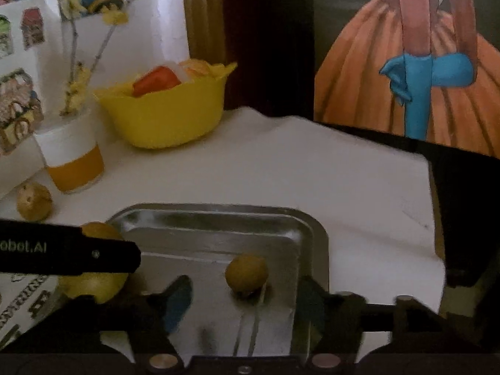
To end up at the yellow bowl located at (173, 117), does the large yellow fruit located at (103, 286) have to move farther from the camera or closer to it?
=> farther
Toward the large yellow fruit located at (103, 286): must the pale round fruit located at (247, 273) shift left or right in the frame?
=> left
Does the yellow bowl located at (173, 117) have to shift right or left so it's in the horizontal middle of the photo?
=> right
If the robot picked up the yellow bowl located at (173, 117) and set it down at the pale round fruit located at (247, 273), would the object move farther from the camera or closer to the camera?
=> closer
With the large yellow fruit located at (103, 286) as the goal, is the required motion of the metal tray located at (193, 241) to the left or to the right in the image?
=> left
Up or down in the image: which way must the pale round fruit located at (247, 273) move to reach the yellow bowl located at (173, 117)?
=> up
